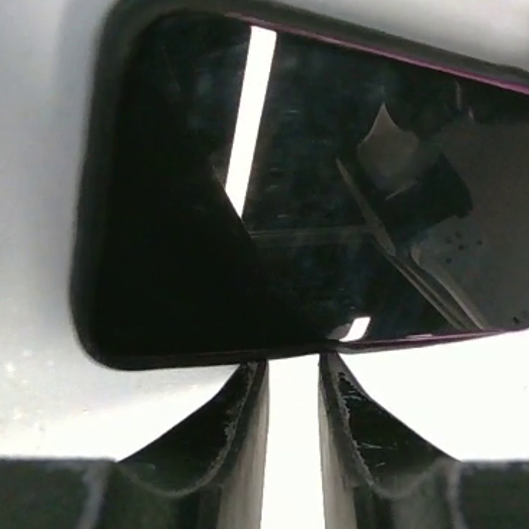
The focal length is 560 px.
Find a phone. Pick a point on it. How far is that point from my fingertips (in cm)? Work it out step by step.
Where the fingertips would meet: pixel (291, 361), depth ≈ 14.9 cm
Phone: pixel (311, 183), depth ≈ 12.0 cm
Forward = object depth − fingertip depth = 12.0 − 14.9 = -2.9 cm
Right of the fingertips ≈ 0.5 cm
Down from the fingertips ≈ -4.2 cm
Distance = √(forward² + right² + down²) = √((-2.9)² + 0.5² + (-4.2)²) = 5.1 cm
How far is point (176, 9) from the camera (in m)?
0.089
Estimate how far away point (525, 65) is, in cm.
14.0
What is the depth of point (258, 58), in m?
0.100
